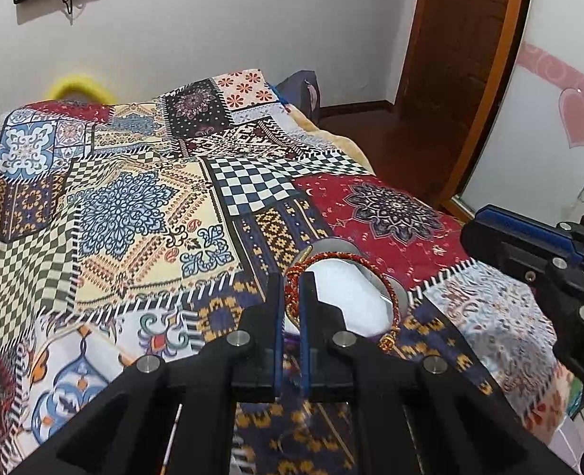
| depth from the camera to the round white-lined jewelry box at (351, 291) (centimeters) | 22.3 |
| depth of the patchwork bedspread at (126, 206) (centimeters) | 29.1 |
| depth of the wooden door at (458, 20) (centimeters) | 118.4 |
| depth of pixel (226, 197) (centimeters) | 31.8 |
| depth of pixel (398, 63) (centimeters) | 174.2 |
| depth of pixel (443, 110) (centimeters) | 158.8 |
